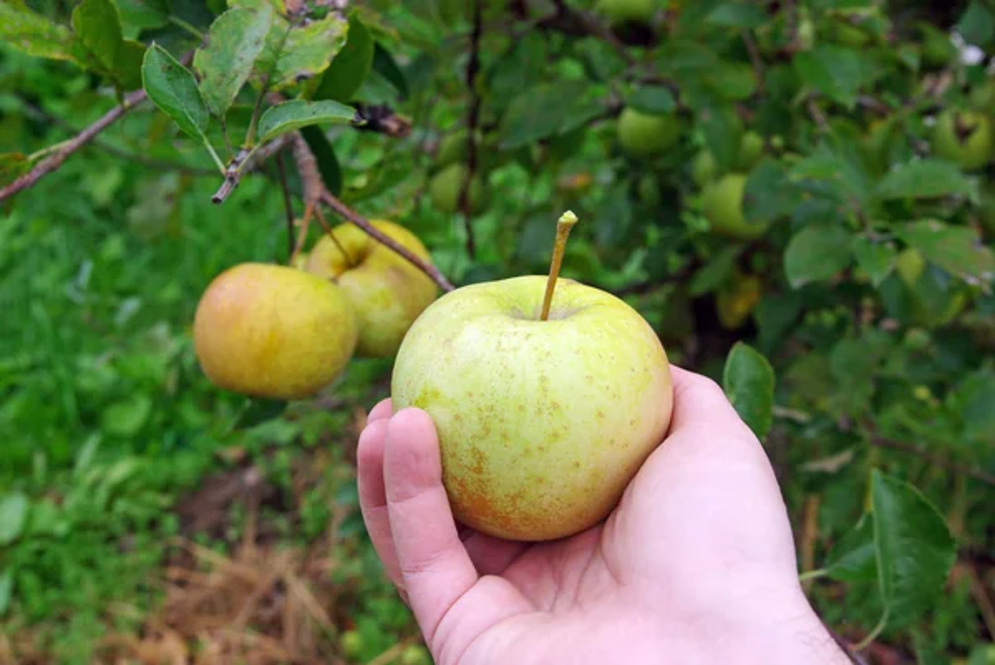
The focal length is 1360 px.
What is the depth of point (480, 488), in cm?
56.4
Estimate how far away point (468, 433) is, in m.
0.553
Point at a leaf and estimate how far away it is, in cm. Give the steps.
Pixel: (907, 548)
Edges: (896, 478), (917, 617)
Size in pixels = √((917 − 896)² + (617 − 478)²) = 141 px
Real size ≈ 6.5 cm
Depth = focal length × real size / size in pixels = 1360 × 6.5 / 141 = 62.7 cm
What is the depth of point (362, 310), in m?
0.668
